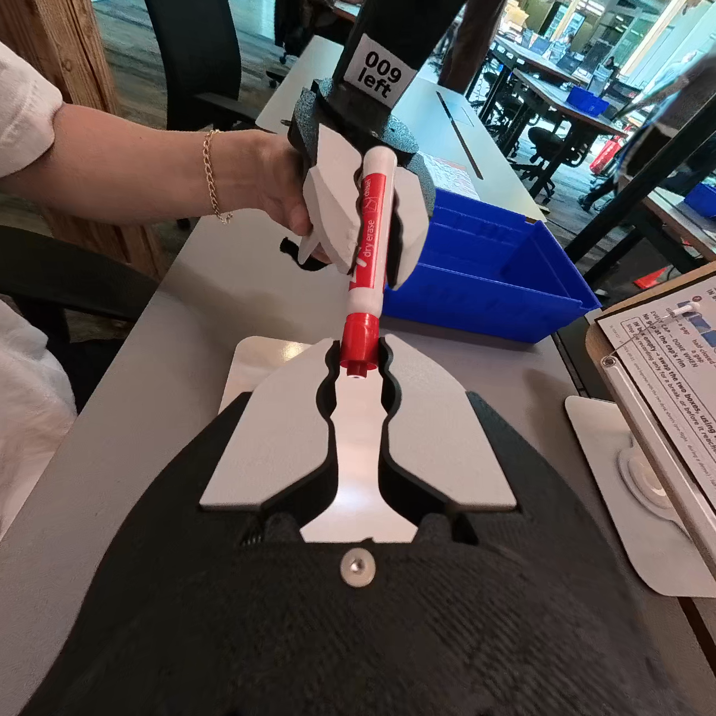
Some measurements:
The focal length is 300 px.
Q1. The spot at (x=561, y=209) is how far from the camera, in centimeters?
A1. about 332.0 cm

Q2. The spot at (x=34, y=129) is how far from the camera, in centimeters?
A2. about 25.0 cm

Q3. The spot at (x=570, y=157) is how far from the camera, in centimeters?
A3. about 297.3 cm

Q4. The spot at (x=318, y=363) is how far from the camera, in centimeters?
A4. about 10.8 cm

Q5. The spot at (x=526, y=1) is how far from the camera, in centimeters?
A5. about 437.0 cm

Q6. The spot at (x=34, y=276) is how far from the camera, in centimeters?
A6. about 35.5 cm

